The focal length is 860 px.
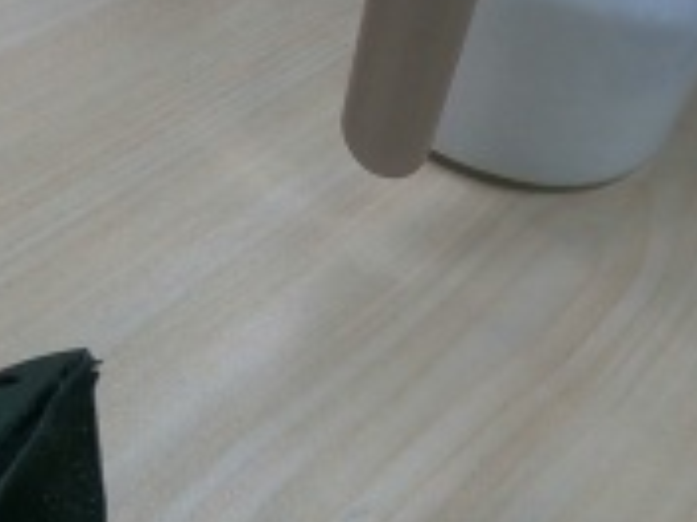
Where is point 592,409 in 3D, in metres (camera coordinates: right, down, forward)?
(0.045, 0.027, 0.156)

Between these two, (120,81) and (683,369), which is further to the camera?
(120,81)

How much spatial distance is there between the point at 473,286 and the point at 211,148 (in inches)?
2.53

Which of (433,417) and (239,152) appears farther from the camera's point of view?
(239,152)

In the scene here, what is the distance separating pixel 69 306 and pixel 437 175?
3.33 inches

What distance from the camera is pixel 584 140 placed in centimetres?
18.3

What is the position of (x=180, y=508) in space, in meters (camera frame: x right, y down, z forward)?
(-0.026, 0.039, 0.132)

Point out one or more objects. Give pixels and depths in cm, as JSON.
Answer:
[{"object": "jar", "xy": [592, 53], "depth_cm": 16.6}, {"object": "pale wooden rod", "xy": [421, 17], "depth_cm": 13.5}]

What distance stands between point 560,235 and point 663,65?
1.56 inches

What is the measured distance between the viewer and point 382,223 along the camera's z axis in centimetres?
18.1

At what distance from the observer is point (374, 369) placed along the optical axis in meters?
0.155

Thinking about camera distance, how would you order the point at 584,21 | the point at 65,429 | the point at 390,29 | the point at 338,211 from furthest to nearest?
1. the point at 338,211
2. the point at 584,21
3. the point at 390,29
4. the point at 65,429

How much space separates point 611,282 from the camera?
0.179 meters

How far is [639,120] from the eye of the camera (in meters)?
0.185

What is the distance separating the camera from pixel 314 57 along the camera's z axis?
217 millimetres

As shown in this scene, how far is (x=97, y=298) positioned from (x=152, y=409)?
0.027m

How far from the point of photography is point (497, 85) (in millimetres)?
175

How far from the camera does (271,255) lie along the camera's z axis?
0.171 meters
